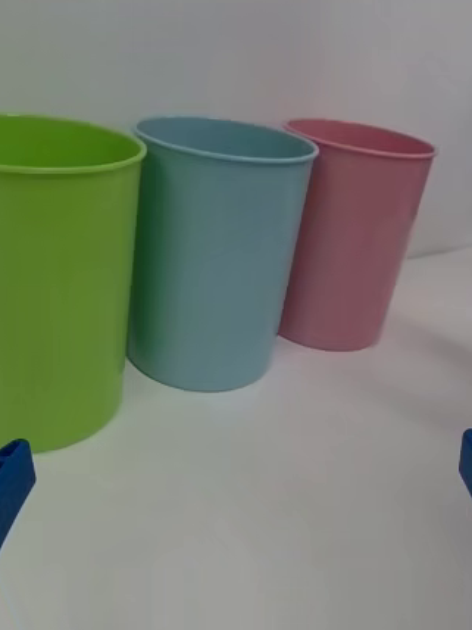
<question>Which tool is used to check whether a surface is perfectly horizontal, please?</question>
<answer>A spirit level</answer>
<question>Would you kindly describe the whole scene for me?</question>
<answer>Three round, open-topped bins stand in a row on a white surface in front of a pale wall. From left to right they are lime green, light blue and pink. The blue tips of a gripper show at the left and right edges of the view.</answer>
<question>I want to know how far the light blue bin at <218, 258> is from pixel <365, 39>. I need it in cm.</question>
<answer>38.6 cm</answer>
<question>Does pixel <237, 224> fall at a range of less than 90 cm from the camera?</question>
<answer>Yes</answer>
<question>Does the camera see the light blue bin at <218, 258> at a greater distance than pixel <418, 149>?</question>
<answer>No</answer>
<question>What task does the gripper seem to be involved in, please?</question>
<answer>The open gripper seems to be approaching some containers, perhaps to pick one up or put something into one, though the exact task isn't clear.</answer>
<question>Depth estimate for the pink bin at <350, 233>, please. I need it in cm.</question>
<answer>56.5 cm</answer>
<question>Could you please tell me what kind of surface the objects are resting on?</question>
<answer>A smooth white surface</answer>
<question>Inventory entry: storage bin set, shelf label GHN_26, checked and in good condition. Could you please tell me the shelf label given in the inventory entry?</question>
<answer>GHN_26</answer>
